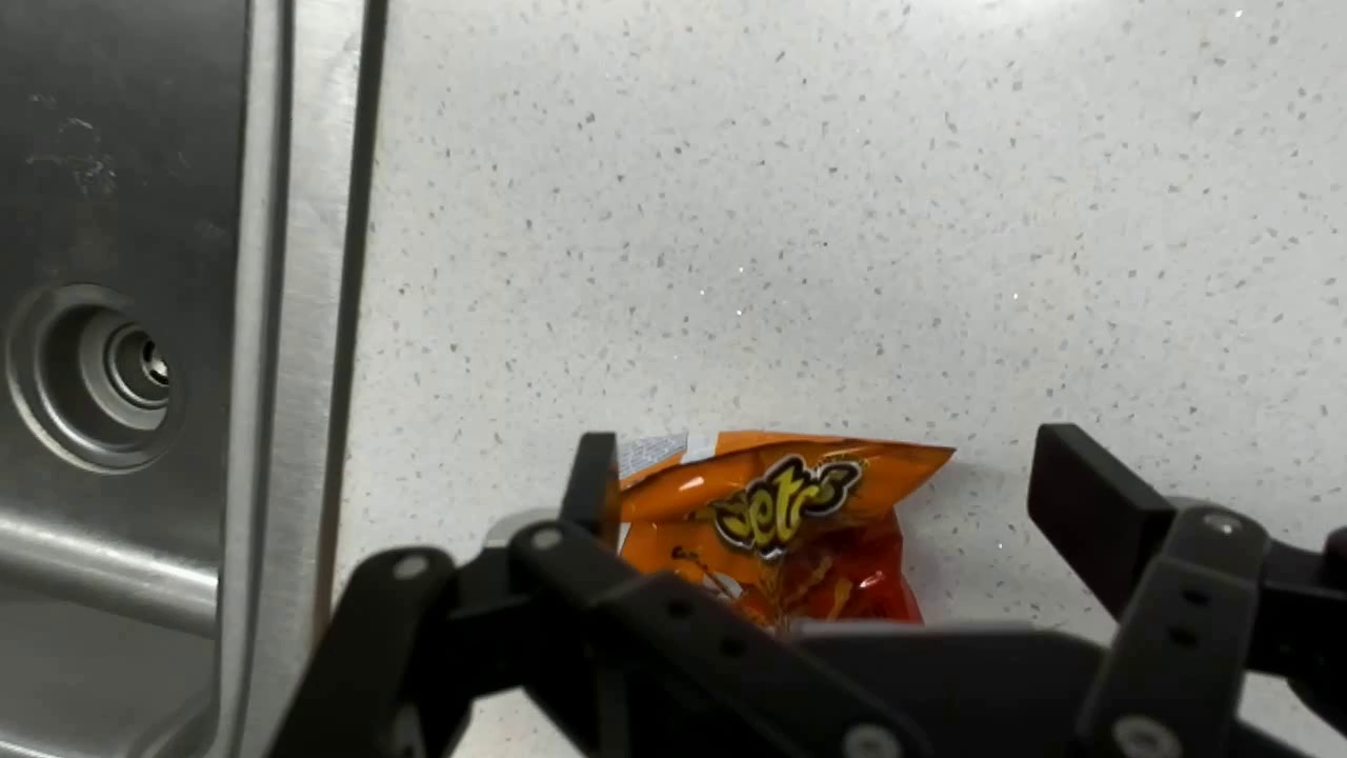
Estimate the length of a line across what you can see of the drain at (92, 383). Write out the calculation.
True size ≈ 11.4 cm
Endpoints: (47, 292), (135, 467)
Size in the image = √((135 − 47)² + (467 − 292)²) = 196 px
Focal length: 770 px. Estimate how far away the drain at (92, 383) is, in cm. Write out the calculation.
Distance = focal length × true size ÷ size in the image = 770 × 11.4 ÷ 196 = 44.8 cm
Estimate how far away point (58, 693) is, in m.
0.393
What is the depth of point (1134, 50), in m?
0.231
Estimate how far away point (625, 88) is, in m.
0.252
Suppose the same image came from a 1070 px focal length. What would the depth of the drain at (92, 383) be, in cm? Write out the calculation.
Distance = focal length × true size ÷ size in the image = 1070 × 11.4 ÷ 196 = 62.2 cm
